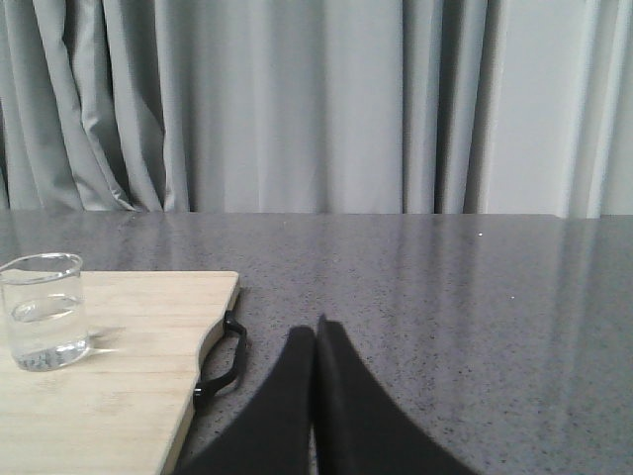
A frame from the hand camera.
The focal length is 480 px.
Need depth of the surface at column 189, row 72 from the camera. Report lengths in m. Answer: About 0.746m
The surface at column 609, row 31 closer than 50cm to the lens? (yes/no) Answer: No
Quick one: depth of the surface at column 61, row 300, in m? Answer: About 0.304m
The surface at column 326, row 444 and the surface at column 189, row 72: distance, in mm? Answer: About 743mm
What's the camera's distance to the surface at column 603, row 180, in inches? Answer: About 29.5in
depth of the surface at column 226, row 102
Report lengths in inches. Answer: About 30.2in
